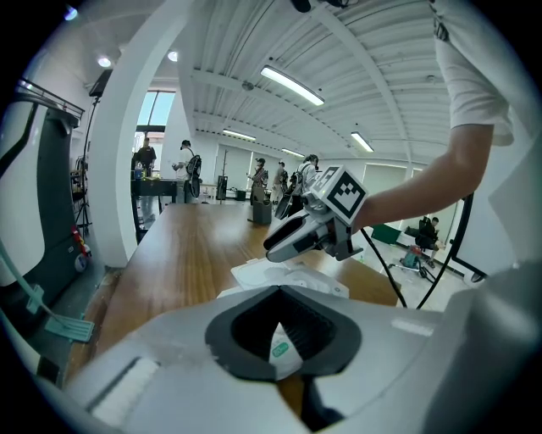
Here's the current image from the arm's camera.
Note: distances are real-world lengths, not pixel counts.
what is distance between point (366,121) and point (291,148)
A rough figure will do. Don't use digits.

Three hundred twelve centimetres

which is deeper point (386,246) or point (165,170)

Point (165,170)

How distant is point (371,130) from point (249,128)? A rough figure will do. Don't use digits.

Three hundred fifty-nine centimetres

i need the depth for point (371,130)
A rough figure will do. Don't use digits.

Two hundred thirty-two centimetres

